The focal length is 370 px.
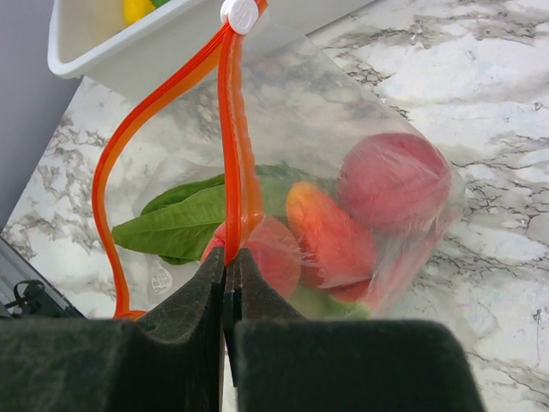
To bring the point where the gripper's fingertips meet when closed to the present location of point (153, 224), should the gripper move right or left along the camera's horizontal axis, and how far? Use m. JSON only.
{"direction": "left", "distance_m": 0.067}

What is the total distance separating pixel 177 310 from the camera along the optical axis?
0.08 m

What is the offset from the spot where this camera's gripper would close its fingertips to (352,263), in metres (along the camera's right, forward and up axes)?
(0.067, 0.095, -0.018)

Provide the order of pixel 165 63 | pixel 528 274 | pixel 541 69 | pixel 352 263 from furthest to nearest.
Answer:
pixel 165 63 > pixel 541 69 > pixel 528 274 > pixel 352 263

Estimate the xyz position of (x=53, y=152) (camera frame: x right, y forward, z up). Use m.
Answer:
(-0.378, 0.606, 0.092)

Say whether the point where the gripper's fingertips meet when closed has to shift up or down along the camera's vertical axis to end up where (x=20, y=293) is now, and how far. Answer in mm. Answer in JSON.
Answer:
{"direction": "down", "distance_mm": 115}

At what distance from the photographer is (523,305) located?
0.30 m

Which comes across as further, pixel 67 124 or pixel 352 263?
pixel 67 124

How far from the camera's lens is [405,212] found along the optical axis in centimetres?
26.4

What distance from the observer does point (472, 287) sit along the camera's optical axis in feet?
1.05

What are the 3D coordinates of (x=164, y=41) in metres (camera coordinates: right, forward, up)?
(-0.119, 0.392, 0.177)

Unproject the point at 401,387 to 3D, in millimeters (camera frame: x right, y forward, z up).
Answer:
(10, 31, -15)

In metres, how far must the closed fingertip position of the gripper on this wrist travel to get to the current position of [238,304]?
0.06

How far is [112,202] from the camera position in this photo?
1.694ft

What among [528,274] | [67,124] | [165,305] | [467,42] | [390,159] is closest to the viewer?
[165,305]

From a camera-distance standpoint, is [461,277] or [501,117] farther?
[501,117]

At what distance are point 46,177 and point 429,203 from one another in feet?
1.95

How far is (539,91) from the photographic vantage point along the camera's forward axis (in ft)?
1.12

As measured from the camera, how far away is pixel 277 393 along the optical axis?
0.098 ft

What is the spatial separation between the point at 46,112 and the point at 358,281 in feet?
2.11

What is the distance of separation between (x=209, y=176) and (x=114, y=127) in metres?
0.21

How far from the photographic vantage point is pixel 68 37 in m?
0.44

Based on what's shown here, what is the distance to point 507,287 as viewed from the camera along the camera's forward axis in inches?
12.23

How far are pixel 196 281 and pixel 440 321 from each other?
11.17 inches

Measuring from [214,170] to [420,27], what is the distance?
277mm

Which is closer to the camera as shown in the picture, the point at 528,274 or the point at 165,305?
the point at 165,305

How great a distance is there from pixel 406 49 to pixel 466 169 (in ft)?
0.49
